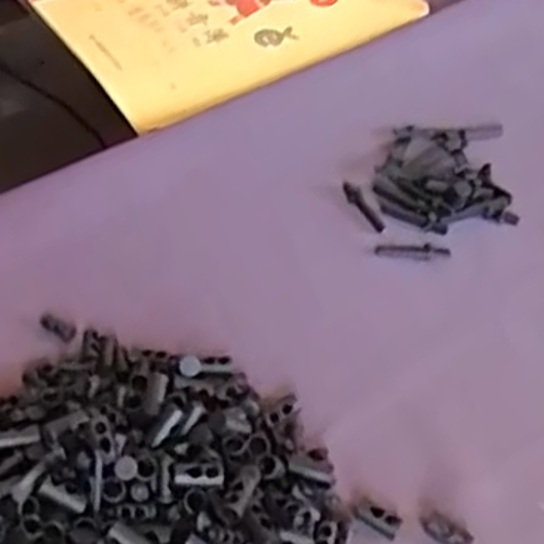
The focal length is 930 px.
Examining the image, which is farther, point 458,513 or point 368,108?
point 368,108

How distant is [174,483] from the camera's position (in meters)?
0.34

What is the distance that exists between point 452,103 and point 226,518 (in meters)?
0.30

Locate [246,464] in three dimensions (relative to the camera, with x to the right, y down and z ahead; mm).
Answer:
(-10, 74, 360)

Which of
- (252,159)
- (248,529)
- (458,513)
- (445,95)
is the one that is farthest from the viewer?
(445,95)

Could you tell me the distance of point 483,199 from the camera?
490mm

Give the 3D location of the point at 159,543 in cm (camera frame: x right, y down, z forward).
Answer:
(-4.1, 9.8, 33.6)

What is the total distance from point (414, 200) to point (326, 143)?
57mm

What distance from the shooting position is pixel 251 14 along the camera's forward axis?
1.938 ft

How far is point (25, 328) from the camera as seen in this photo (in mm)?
409

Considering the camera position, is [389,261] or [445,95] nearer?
[389,261]

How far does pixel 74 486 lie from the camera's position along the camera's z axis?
34.3 centimetres

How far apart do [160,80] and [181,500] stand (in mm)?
284

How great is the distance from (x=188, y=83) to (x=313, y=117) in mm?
81

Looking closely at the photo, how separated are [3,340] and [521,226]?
0.26m

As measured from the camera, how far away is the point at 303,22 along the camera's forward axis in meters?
0.59

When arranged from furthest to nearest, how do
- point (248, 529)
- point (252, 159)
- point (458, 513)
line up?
point (252, 159) → point (458, 513) → point (248, 529)

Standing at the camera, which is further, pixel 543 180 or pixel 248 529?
pixel 543 180

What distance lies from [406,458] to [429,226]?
133mm

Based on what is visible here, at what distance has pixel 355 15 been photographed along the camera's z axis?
1.972ft

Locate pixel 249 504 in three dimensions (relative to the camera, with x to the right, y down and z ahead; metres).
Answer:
(-0.008, 0.086, 0.347)

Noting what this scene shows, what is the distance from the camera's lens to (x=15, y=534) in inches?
12.95

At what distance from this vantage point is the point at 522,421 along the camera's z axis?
1.358ft
